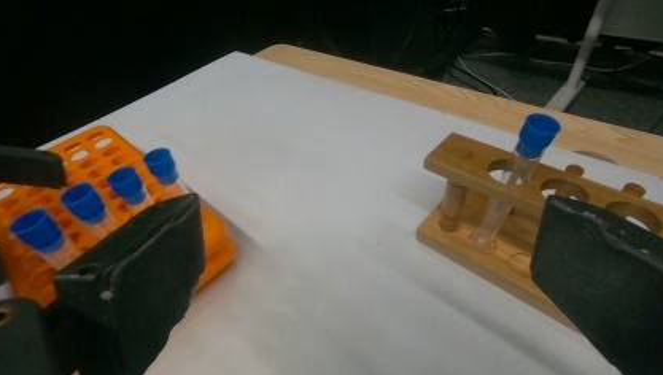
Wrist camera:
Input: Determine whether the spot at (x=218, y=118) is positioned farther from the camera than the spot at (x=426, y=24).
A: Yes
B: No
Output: B
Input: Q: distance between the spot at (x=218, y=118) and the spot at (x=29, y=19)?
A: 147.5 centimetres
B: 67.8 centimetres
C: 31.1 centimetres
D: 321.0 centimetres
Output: B
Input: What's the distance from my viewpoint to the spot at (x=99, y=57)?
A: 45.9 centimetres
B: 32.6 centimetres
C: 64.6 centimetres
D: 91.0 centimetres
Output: D
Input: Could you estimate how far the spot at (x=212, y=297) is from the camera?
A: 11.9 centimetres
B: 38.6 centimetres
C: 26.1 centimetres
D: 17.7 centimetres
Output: C
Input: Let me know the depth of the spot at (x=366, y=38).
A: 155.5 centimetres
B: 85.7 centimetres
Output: A
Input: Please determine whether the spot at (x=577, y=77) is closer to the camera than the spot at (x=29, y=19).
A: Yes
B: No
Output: B
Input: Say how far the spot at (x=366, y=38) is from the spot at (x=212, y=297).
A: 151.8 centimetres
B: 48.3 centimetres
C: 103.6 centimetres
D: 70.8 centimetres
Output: A
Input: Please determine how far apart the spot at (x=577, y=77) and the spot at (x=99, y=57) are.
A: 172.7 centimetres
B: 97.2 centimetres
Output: A
